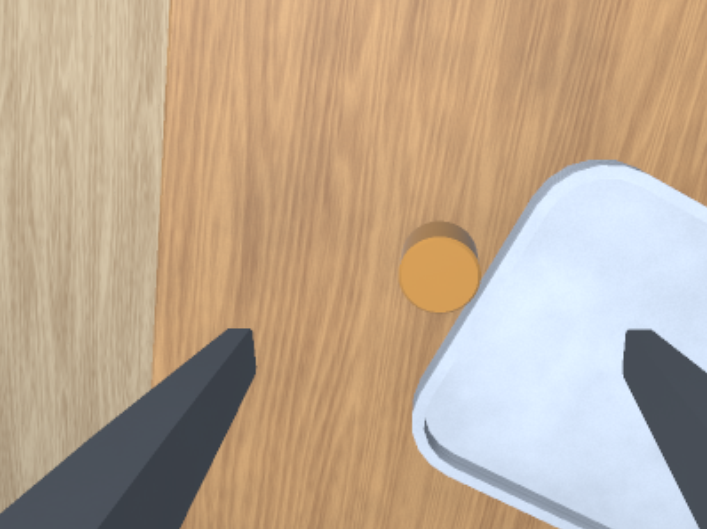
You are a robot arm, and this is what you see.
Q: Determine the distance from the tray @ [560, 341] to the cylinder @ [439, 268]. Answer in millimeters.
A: 67 mm
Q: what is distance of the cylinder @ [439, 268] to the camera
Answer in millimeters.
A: 210 mm
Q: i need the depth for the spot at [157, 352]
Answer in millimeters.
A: 266 mm
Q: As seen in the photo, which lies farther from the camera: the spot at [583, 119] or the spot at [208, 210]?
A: The spot at [208, 210]
